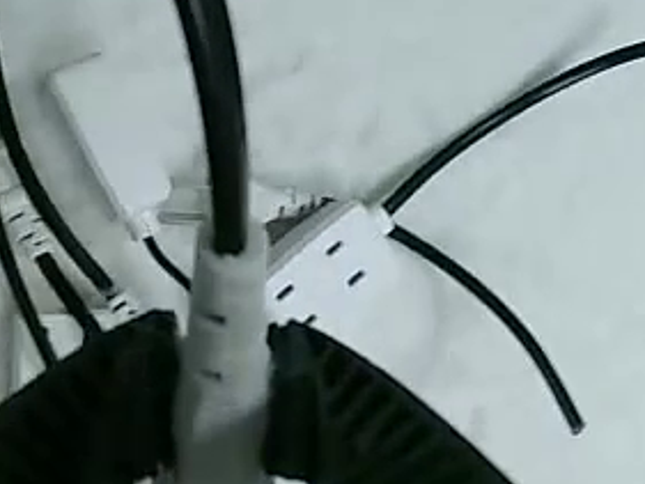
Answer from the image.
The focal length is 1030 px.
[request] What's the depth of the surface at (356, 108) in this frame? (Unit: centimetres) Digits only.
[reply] 34.8
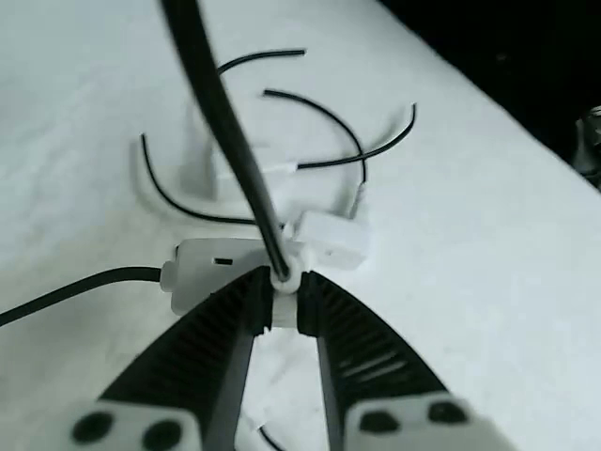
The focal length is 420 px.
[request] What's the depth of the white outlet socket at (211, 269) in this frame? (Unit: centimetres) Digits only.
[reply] 14.9
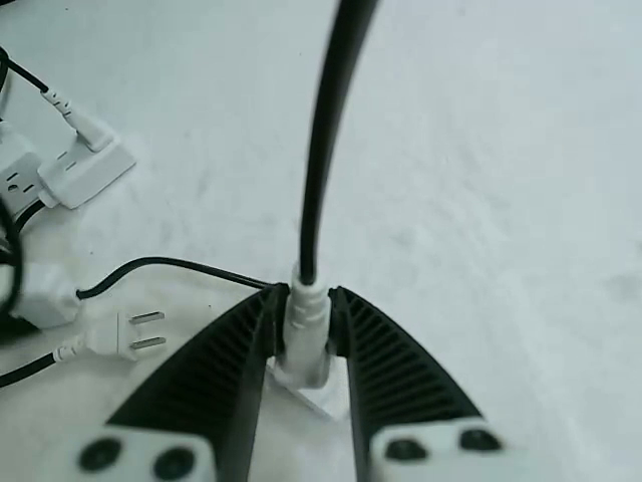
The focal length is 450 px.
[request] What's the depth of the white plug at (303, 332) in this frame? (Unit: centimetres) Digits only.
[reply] 12.7
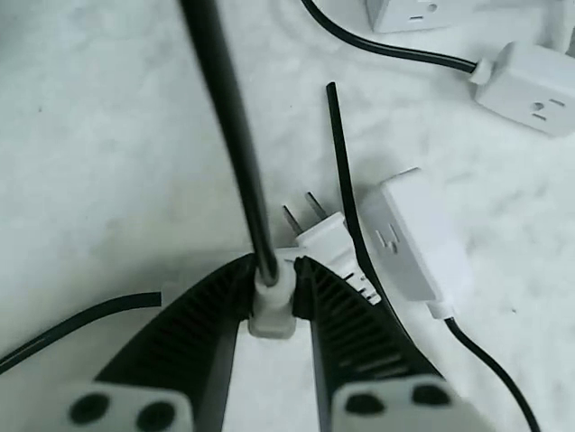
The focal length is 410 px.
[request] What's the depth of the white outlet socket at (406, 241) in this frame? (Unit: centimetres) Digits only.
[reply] 14.7
